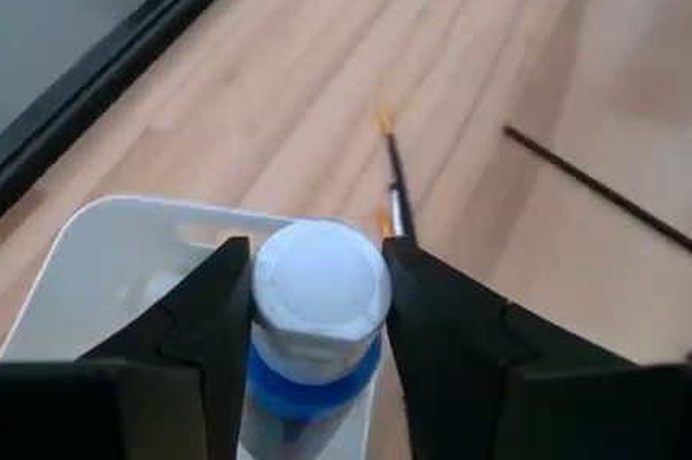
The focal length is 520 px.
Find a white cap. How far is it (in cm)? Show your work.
Position in the image: (322, 291)
Opposite edges: (321, 221), (321, 383)
Size in pixels = 383 − 221 = 162 px
True size ≈ 3.2 cm
Depth = focal length × true size ÷ size in pixels = 520 × 3.2 ÷ 162 = 10.3 cm
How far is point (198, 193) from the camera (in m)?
0.322
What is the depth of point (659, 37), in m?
0.349
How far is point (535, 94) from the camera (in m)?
0.334
